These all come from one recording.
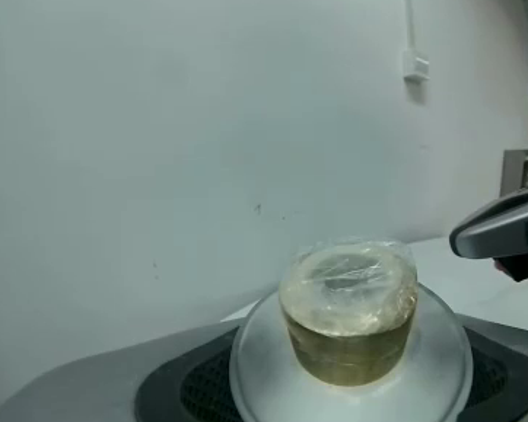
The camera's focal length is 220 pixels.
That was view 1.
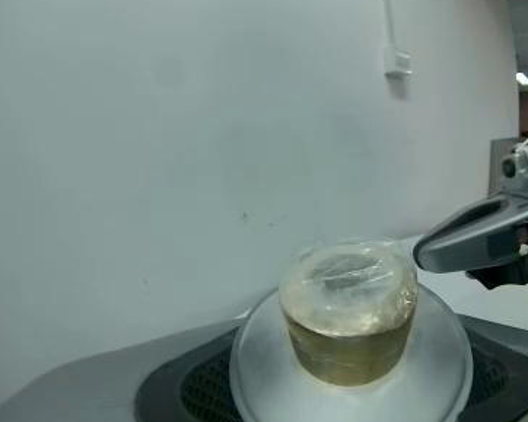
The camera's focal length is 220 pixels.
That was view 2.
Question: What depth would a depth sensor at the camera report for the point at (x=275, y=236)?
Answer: 21.1 inches

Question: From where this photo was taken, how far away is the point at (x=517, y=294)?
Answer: 9.9 inches

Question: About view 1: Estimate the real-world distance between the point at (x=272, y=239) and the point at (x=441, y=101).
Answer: 30.2 inches

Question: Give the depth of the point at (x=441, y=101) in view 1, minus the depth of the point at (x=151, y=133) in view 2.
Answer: 6.2 inches

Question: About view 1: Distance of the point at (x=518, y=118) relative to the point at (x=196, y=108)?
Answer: 78.4 inches

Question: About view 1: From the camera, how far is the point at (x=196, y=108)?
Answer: 16.5 inches

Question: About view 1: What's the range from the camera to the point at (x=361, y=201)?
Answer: 22.4 inches

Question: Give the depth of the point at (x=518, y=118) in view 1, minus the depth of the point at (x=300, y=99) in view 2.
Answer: 12.9 inches

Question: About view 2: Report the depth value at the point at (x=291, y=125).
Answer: 19.4 inches

